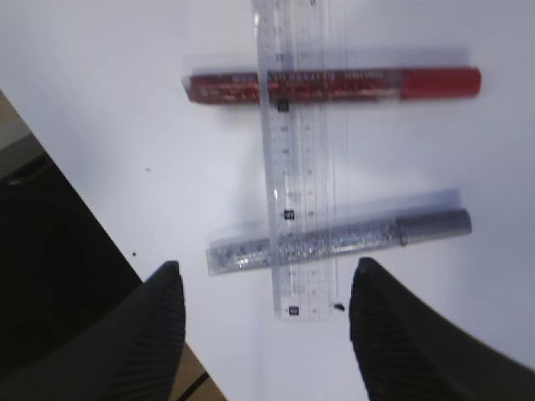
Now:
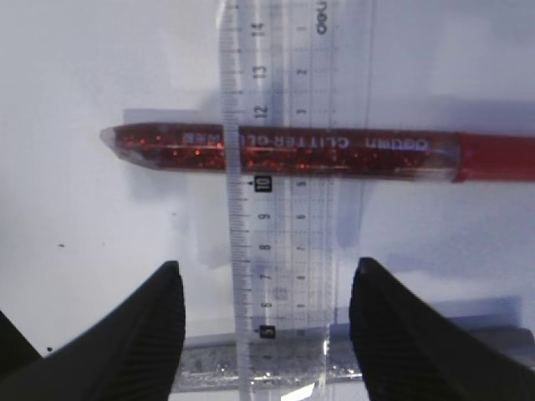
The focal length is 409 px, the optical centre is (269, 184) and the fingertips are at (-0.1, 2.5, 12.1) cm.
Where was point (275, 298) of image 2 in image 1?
[293, 191]
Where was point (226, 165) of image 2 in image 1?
[259, 97]
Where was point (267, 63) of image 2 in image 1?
[282, 25]
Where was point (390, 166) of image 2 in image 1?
[361, 90]
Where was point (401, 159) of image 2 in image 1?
[367, 86]
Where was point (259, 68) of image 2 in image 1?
[277, 28]
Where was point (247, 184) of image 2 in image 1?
[273, 109]
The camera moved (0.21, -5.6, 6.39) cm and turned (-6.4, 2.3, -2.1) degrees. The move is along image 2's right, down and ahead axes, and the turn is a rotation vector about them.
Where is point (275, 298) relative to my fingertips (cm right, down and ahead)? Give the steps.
In image 1: (293, 191)
Lens distortion: small
Without the rotation = (293, 191) rotated by (6.4, -2.3, 2.1) degrees = (277, 146)
Parallax in y = 146 - 298 = -152 px
Pixels from centre = 146 - 184 = -38 px
Depth = (focal length × move down - pixels from centre × move ahead) / parallax = (409 × (-5.6) - (-38) × 6.39) / (-152) = (-2290.4 - (-242.82)) / (-152) = -2047.58 / (-152) = 13.5 cm
Right of the camera = (x - centre x) × depth / focal length = (275 - 269) × 13.5 / 409 = 0.2 cm
Down from the camera = (y - centre y) × depth / focal length = (298 - 184) × 13.5 / 409 = 3.8 cm
From the fingertips = (right, down, depth) - fingertips = (0.2, 3.8, 13.5) - (-0.1, 2.5, 12.1) = (0.3, 1.3, 1.4) cm
Between the fingers? maybe
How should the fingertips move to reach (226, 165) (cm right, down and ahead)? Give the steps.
In image 1: (259, 97)
Lens distortion: small
Without the rotation = (259, 97) rotated by (6.4, -2.3, 2.1) degrees = (246, 47)
Parallax in y = 47 - 165 = -118 px
Pixels from centre = 47 - 184 = -137 px
Depth = (focal length × move down - pixels from centre × move ahead) / parallax = (409 × (-5.6) - (-137) × 6.39) / (-118) = (-2290.4 - (-875.43)) / (-118) = -1414.97 / (-118) = 12.0 cm
Right of the camera = (x - centre x) × depth / focal length = (226 - 269) × 12.0 / 409 = -1.3 cm
Down from the camera = (y - centre y) × depth / focal length = (165 - 184) × 12.0 / 409 = -0.6 cm
From the fingertips = (right, down, depth) - fingertips = (-1.3, -0.6, 12.0) - (-0.1, 2.5, 12.1) = (-1.2, -3.1, -0.1) cm
Between the fingers? no
